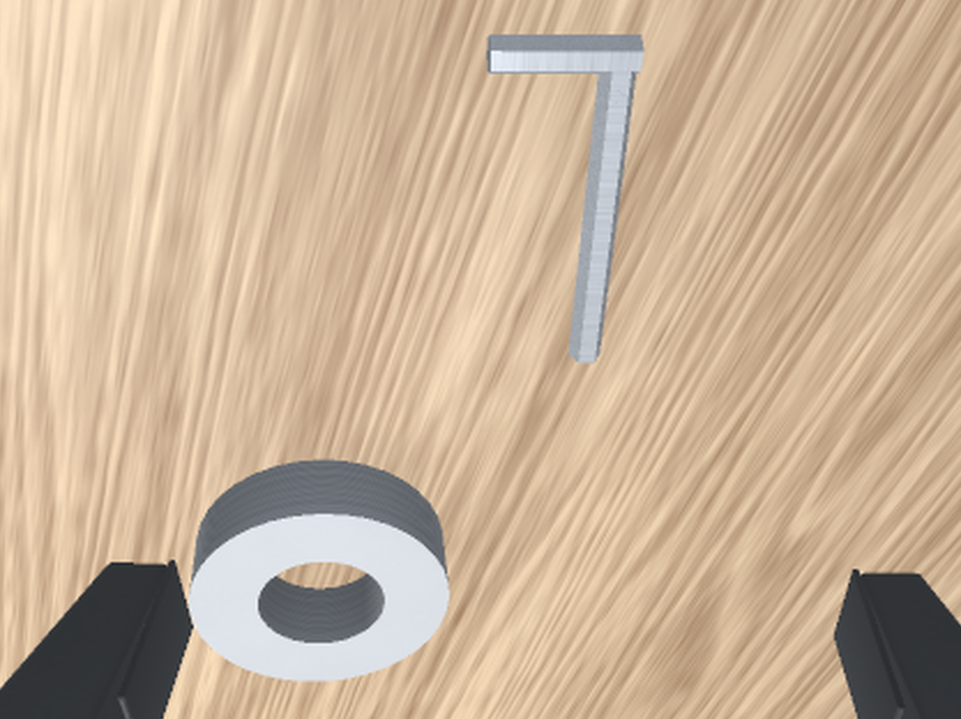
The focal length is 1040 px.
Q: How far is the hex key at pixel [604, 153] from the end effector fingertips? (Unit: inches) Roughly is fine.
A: 5 in.
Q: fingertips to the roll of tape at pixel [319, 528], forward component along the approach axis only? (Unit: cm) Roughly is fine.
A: 10 cm.
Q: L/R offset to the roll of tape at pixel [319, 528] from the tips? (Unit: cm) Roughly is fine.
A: Left by 5 cm.
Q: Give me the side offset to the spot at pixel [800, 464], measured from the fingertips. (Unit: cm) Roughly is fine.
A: Right by 8 cm.
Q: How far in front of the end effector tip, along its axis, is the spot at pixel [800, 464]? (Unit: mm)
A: 136 mm.
